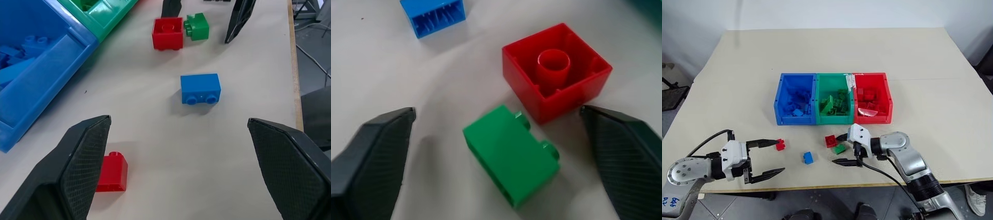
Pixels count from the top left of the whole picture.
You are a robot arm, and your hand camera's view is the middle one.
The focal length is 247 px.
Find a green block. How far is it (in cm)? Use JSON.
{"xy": [511, 153], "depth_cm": 8.6}
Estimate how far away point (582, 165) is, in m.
0.10
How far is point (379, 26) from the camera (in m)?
0.16
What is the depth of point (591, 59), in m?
0.10
